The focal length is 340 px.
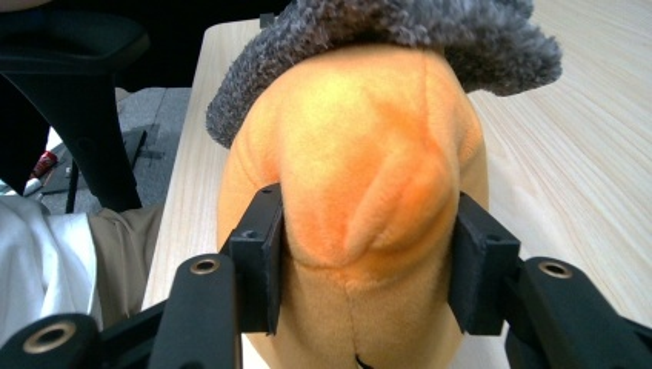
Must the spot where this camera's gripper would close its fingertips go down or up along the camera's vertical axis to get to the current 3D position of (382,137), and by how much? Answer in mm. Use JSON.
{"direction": "up", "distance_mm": 17}

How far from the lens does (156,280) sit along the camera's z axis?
203 millimetres

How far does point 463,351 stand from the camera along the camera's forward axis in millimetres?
165

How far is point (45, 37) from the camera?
12.66 inches

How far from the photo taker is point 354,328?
0.077 metres

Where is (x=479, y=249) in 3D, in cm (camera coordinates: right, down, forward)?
(3.2, 1.4, 7.0)

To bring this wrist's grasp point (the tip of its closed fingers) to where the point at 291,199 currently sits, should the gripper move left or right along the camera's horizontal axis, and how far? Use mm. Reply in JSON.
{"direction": "left", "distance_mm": 17}

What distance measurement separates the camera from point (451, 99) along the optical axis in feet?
0.269

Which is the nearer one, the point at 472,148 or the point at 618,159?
the point at 472,148

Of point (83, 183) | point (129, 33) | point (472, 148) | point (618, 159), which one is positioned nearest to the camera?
point (472, 148)

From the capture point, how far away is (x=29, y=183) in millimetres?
1199

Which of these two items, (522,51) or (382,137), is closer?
(382,137)

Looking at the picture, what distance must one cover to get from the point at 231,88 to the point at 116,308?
26.5 cm

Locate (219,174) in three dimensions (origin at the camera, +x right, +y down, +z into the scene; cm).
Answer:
(-8.4, -0.8, 26.2)

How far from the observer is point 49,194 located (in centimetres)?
119.5

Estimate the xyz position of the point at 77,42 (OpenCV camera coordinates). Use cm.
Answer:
(-23.9, -13.7, 31.9)

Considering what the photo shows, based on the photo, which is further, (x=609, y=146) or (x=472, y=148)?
(x=609, y=146)

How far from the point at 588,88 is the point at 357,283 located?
35.2 centimetres

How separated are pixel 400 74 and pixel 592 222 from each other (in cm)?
20.6

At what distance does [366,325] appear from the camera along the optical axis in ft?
0.252

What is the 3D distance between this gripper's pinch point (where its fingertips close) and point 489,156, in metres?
0.189

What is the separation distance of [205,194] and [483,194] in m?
0.198

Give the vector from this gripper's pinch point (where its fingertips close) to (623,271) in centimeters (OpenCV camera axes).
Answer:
(15.9, 4.3, 7.5)

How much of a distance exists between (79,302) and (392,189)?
1.005 feet

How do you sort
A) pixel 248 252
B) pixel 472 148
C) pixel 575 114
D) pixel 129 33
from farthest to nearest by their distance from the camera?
pixel 129 33 → pixel 575 114 → pixel 472 148 → pixel 248 252

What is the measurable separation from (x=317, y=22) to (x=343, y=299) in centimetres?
6.9

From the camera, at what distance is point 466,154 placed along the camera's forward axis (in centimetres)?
9.0
